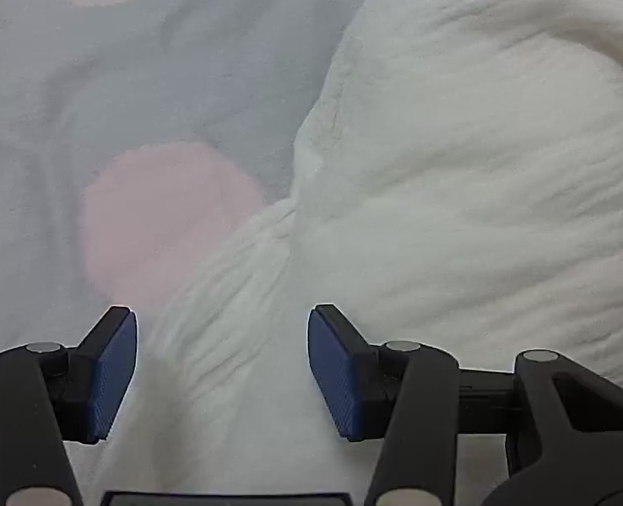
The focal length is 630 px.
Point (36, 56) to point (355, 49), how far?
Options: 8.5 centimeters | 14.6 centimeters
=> 14.6 centimeters
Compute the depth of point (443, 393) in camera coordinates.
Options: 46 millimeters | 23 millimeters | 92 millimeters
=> 92 millimeters
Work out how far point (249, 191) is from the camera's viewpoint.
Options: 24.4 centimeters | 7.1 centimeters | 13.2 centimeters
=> 24.4 centimeters
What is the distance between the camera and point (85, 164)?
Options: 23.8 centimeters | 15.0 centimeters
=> 23.8 centimeters
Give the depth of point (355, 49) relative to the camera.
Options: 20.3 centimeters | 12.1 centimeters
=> 20.3 centimeters
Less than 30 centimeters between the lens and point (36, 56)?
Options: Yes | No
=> Yes
